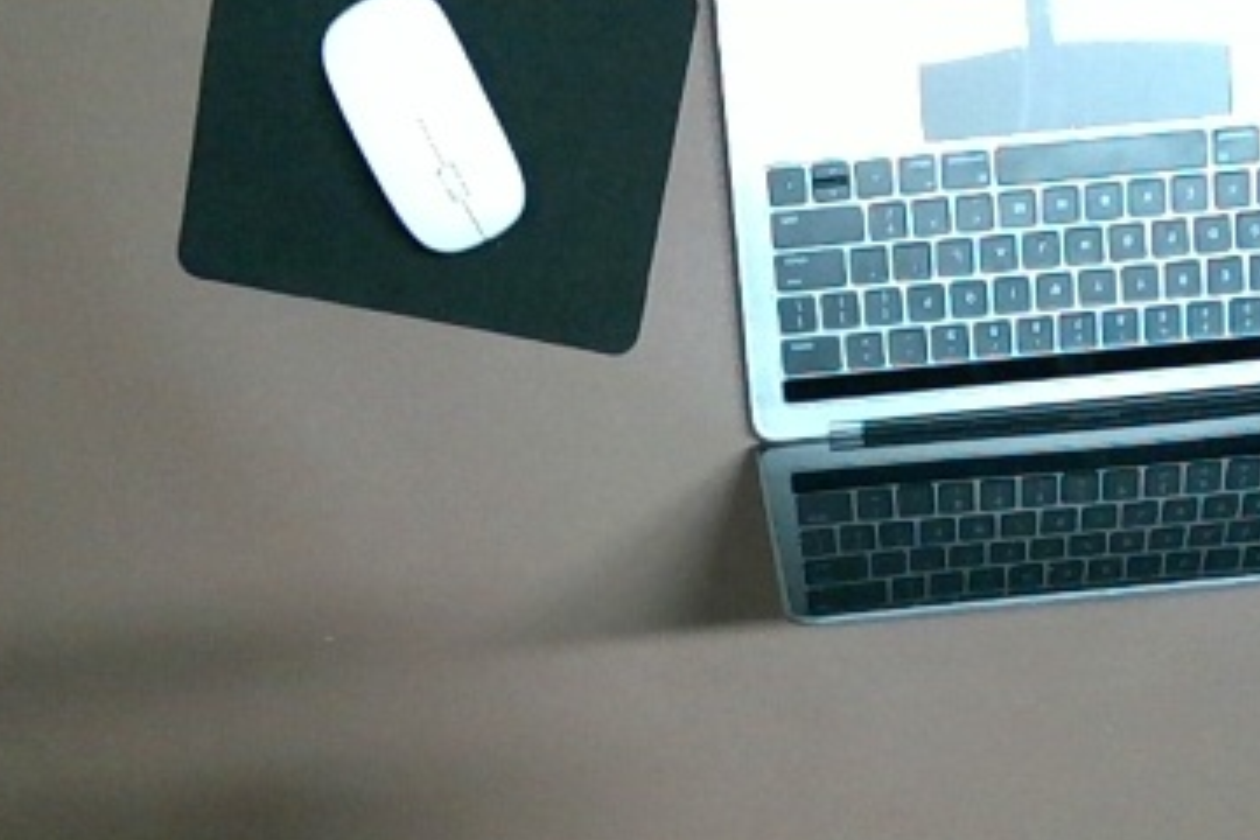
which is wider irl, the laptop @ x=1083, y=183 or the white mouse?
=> the laptop
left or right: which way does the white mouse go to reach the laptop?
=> right
